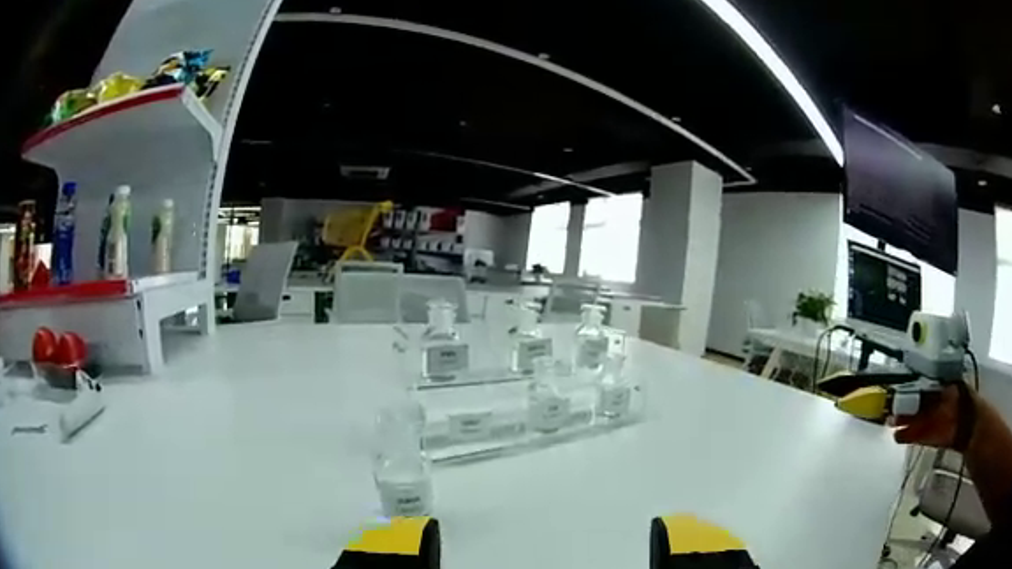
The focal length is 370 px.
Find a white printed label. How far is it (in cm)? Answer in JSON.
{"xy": [550, 413], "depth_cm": 43.8}
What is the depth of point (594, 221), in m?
5.449
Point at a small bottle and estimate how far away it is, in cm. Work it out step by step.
Position in the image: (592, 342)
Endpoints: (591, 305), (591, 370)
Apparent span = 370 - 305 = 65 px
Physical span ~ 9.7 cm
Depth = focal length * physical span / apparent span = 370 * 9.7 / 65 = 55.2 cm
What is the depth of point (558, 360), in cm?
48.5
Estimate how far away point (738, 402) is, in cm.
64.6
